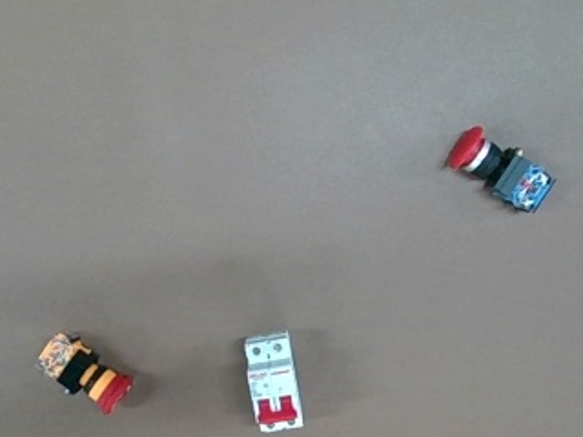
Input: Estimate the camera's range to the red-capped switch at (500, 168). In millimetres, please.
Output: 554 mm
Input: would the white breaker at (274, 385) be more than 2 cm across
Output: yes
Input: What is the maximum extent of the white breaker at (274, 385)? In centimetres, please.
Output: 7.6 cm
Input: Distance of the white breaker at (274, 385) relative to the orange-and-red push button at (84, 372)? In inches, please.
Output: 6.5 in
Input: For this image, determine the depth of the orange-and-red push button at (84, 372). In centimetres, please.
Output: 59.5 cm
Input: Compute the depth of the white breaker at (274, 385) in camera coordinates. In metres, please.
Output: 0.551 m
